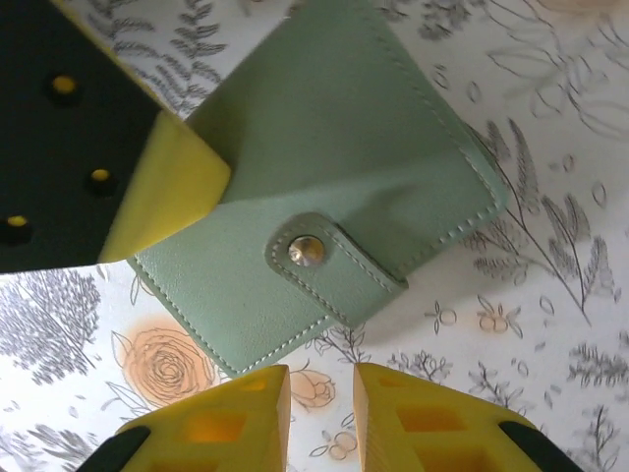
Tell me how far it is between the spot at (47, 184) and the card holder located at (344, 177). Roughly 6.7 cm
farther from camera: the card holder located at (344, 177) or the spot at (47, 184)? The card holder located at (344, 177)
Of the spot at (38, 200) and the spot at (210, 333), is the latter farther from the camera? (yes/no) Yes
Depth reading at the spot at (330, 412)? Roughly 14.6 cm
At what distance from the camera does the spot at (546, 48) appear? Roughly 10.6 cm
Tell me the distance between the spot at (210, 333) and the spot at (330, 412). Roughly 5.7 cm
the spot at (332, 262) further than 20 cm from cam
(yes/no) No
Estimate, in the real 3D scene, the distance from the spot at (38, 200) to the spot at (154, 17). Roughly 8.3 cm
